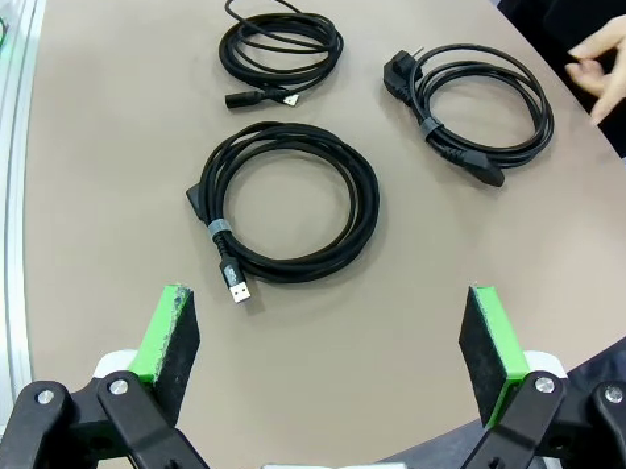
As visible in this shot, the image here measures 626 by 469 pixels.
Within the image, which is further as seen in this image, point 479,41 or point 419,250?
point 479,41

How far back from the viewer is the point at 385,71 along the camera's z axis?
463 millimetres

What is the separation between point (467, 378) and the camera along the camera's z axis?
33.4 centimetres

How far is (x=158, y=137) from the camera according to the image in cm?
43.3

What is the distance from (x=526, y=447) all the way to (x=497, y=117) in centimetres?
44.7

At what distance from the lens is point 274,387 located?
0.328 metres

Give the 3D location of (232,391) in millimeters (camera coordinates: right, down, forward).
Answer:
(-57, 113, 325)

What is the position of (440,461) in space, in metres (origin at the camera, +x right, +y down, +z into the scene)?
(0.321, 0.574, 1.076)

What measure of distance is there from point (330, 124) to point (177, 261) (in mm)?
194

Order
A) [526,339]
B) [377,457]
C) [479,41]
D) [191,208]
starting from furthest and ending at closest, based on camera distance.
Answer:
[479,41] > [191,208] > [526,339] > [377,457]

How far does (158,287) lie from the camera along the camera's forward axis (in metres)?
0.361

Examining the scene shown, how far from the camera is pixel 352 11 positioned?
0.539 meters

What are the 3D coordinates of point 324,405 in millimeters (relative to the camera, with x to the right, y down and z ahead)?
(8, 121, 323)

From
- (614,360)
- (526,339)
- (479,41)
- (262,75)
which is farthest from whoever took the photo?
(614,360)

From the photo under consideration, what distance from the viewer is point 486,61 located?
50.6cm

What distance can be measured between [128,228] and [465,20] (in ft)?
1.540

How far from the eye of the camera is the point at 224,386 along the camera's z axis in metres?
0.327

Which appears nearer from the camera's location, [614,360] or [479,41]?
[479,41]

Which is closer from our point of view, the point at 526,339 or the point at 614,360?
the point at 526,339

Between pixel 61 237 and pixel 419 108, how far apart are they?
34.9cm

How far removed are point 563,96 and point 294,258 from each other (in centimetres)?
37.1

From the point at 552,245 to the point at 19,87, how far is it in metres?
0.807

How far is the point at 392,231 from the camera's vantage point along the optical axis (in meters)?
0.392
